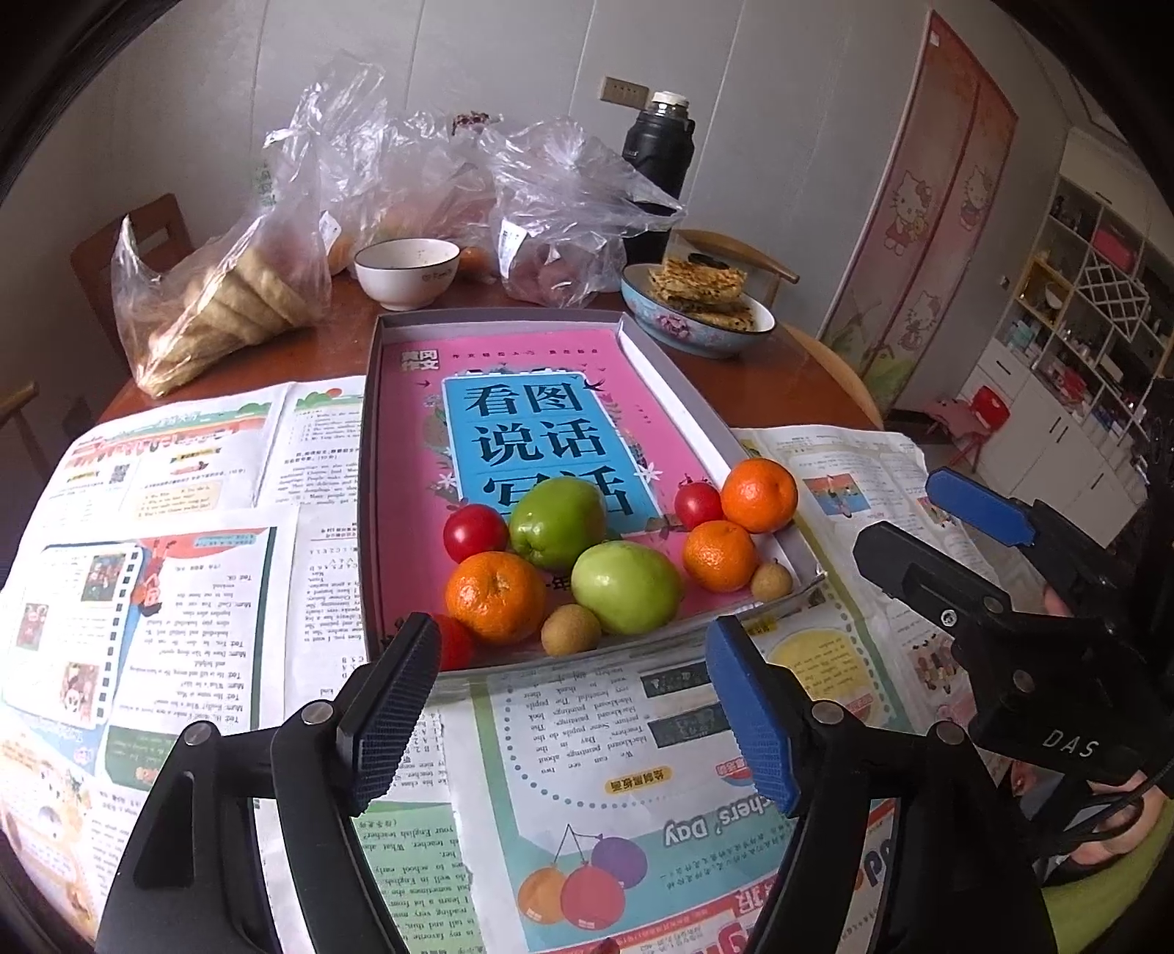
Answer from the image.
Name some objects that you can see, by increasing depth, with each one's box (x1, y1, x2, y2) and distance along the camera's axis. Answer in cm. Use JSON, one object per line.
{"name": "red tomato", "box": [432, 614, 474, 671], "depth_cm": 16.6}
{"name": "green fruit", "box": [541, 604, 602, 656], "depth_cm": 18.1}
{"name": "green fruit", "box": [571, 540, 684, 636], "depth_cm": 18.8}
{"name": "red tomato", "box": [443, 504, 509, 563], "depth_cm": 20.4}
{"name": "green fruit", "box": [509, 477, 606, 572], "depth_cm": 20.7}
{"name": "red tomato", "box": [674, 481, 724, 530], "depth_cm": 25.1}
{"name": "clear plastic bag", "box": [267, 53, 495, 276], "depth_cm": 34.8}
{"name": "white bowl", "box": [354, 238, 460, 312], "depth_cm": 37.0}
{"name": "clear plastic bag", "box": [477, 117, 683, 307], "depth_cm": 39.5}
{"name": "stacked brown flatbread", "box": [649, 258, 754, 331], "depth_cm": 41.6}
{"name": "blue floral bowl", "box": [621, 264, 776, 359], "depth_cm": 42.2}
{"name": "black thermos bottle", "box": [622, 91, 695, 263], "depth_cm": 48.0}
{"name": "wooden chair", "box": [675, 229, 883, 430], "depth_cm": 113.6}

